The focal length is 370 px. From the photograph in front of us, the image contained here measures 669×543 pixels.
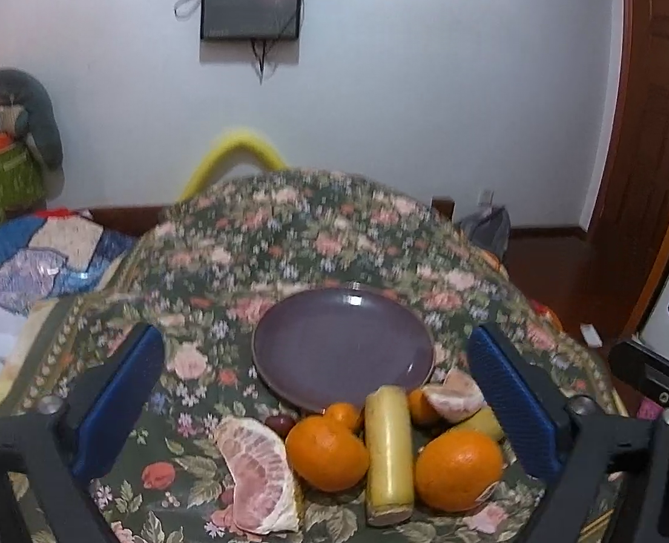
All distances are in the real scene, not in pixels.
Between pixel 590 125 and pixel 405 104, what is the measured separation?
1288 millimetres

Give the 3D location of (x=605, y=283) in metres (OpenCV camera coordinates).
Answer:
(1.546, 0.127, 1.720)

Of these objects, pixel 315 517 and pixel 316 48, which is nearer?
pixel 315 517

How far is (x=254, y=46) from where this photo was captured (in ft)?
4.26

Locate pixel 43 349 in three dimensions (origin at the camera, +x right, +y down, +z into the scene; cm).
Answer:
(-35.3, 11.1, 34.9)

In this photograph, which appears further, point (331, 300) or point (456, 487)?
point (331, 300)

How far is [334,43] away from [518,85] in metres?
0.98

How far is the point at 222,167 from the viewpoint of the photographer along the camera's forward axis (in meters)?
1.53

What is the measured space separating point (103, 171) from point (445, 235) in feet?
4.96

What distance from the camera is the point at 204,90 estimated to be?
4.451 ft

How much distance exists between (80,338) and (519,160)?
207.1cm

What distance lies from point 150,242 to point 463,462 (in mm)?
674

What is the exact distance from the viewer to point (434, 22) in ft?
4.45

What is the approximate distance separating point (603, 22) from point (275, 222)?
233.3cm

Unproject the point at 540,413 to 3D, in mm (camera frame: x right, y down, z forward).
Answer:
(50, 36, 76)

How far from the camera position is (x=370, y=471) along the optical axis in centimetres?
24.7

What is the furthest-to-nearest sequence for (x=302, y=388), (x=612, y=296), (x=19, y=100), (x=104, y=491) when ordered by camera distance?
(x=612, y=296) > (x=19, y=100) > (x=302, y=388) > (x=104, y=491)

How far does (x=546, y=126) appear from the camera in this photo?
1725mm

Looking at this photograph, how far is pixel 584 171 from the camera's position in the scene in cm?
193.8

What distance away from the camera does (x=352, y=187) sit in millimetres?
817

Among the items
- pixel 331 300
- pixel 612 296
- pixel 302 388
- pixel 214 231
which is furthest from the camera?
pixel 612 296

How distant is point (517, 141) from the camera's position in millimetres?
1746

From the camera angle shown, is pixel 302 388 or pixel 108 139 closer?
pixel 302 388
